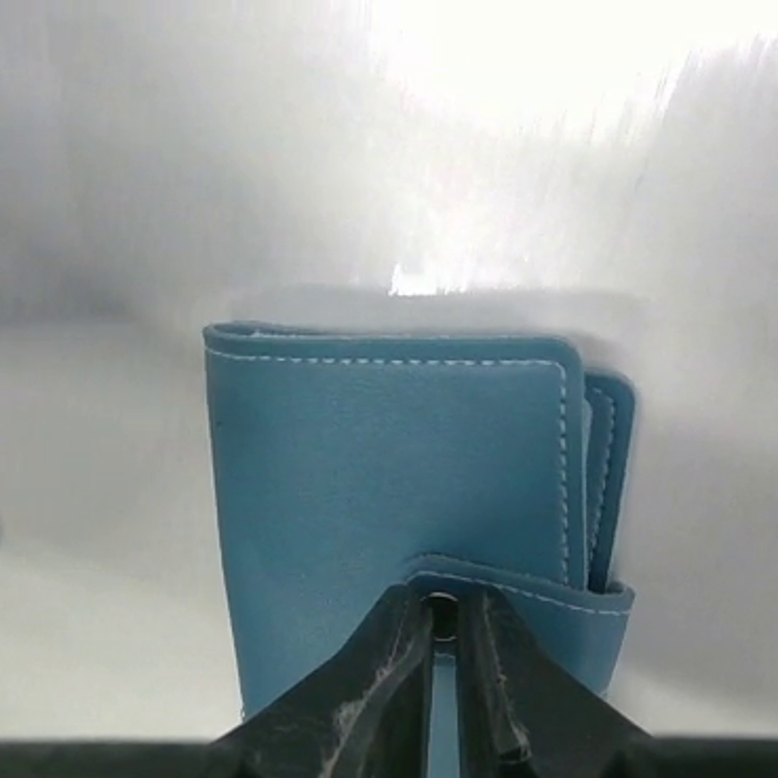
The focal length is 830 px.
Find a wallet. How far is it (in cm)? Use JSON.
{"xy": [431, 462], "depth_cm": 14.7}
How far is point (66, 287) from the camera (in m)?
0.168
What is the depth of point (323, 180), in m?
0.144
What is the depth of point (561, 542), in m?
0.145
